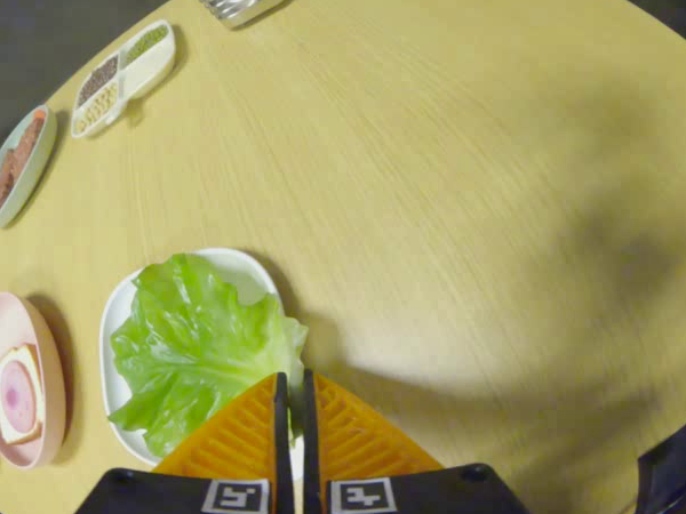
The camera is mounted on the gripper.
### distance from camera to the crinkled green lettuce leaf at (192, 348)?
17.4 centimetres or so.

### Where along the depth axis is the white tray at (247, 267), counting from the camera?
Somewhere near 19.3 centimetres.

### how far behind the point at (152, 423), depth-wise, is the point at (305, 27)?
The point at (305, 27) is 9.8 centimetres farther back.

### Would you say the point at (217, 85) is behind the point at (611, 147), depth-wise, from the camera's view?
yes

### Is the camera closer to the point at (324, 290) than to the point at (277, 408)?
no

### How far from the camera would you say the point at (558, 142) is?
Roughly 15.9 centimetres from the viewpoint.

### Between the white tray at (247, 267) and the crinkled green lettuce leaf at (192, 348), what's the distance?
Looks like 5.7 centimetres.

